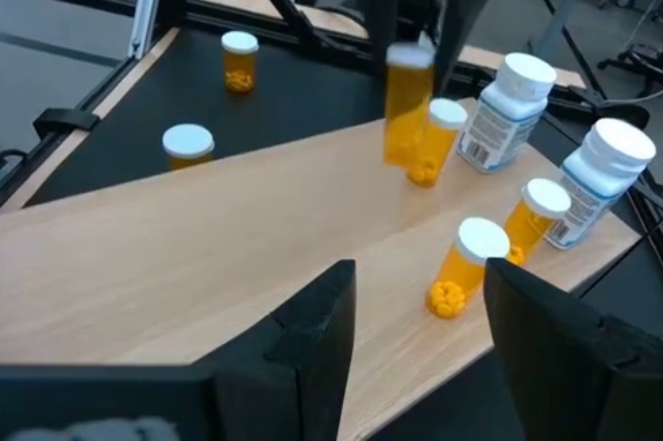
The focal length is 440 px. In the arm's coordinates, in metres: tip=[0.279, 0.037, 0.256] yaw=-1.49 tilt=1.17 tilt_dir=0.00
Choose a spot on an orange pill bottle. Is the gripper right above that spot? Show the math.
Orange pill bottle: at (481, 243)
Spot straight below the gripper: (349, 434)
Gap right in the image ≈ 0.052 m
Gap up in the image ≈ 0.070 m
Image right, in the arm's axes = (cos(yaw), sin(yaw)) = (cos(-1.49), sin(-1.49)) = (0.081, -0.997)
Image up, in the arm's axes = (-sin(yaw), cos(yaw)) = (0.997, 0.081)
Move = gap right × image right + gap up × image up = 0.052 × (0.081, -0.997) + 0.070 × (0.997, 0.081) = (0.074, -0.046) m
New position = tip + move = (0.279, 0.037) + (0.074, -0.046) = (0.353, -0.009) m
Distance to move = √(0.074² + (-0.046)²) = 0.087 m
Lined up (within 0.02 m)? 0.087 ≥ 0.02, so no
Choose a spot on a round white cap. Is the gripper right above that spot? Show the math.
Round white cap: at (188, 139)
Spot straight below the gripper: (349, 434)
Gap right in the image ≈ -0.159 m
Gap up in the image ≈ 0.276 m
Image right, in the arm's axes = (cos(yaw), sin(yaw)) = (cos(-1.49), sin(-1.49)) = (0.081, -0.997)
Image up, in the arm's axes = (-sin(yaw), cos(yaw)) = (0.997, 0.081)
Move = gap right × image right + gap up × image up = -0.159 × (0.081, -0.997) + 0.276 × (0.997, 0.081) = (0.262, 0.181) m
New position = tip + move = (0.279, 0.037) + (0.262, 0.181) = (0.541, 0.218) m
Distance to move = √(0.262² + 0.181²) = 0.318 m
Lined up (within 0.02 m)? 0.318 ≥ 0.02, so no
